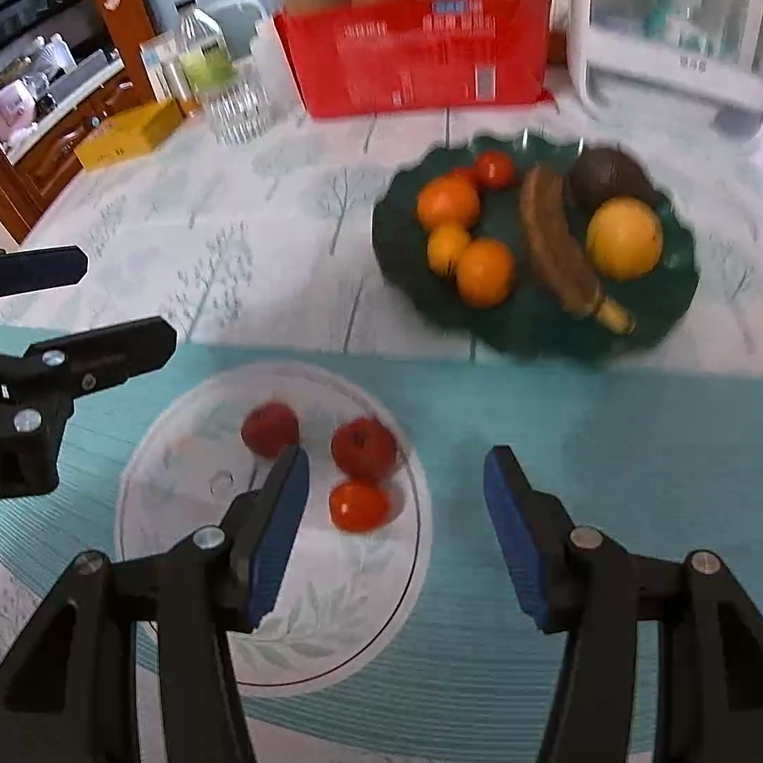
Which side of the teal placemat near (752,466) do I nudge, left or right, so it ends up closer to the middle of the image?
right

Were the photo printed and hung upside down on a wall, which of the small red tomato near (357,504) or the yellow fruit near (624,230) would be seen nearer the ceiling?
the small red tomato

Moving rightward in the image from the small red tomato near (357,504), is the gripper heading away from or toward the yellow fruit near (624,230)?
toward

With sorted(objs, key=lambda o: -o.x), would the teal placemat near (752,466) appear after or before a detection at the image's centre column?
before

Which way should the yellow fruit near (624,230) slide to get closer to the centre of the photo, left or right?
left

